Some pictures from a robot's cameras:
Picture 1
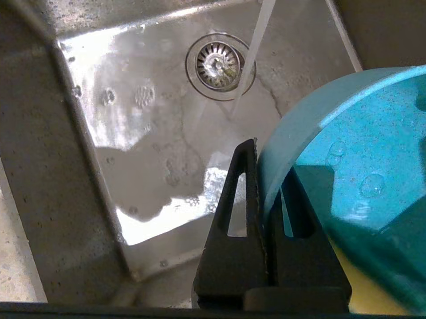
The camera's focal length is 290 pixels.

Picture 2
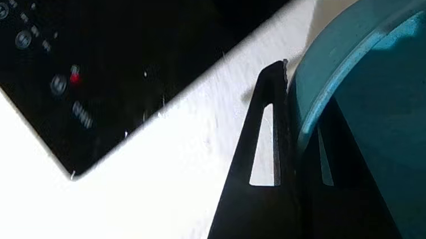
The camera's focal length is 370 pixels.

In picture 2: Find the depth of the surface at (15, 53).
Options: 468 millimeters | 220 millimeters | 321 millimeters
321 millimeters

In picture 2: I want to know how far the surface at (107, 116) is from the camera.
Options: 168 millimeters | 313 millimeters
313 millimeters

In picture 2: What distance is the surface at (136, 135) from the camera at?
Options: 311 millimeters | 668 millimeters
311 millimeters

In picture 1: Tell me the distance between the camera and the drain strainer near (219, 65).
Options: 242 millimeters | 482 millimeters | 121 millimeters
482 millimeters

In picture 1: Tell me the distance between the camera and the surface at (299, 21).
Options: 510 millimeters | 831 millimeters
510 millimeters

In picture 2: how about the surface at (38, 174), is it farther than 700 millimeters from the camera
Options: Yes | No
No

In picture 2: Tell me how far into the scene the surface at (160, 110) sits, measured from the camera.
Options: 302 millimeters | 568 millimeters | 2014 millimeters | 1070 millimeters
302 millimeters

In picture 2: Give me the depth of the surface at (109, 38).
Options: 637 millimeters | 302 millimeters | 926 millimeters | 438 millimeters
302 millimeters

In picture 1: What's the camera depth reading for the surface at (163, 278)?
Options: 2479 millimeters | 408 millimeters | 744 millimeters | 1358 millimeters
408 millimeters

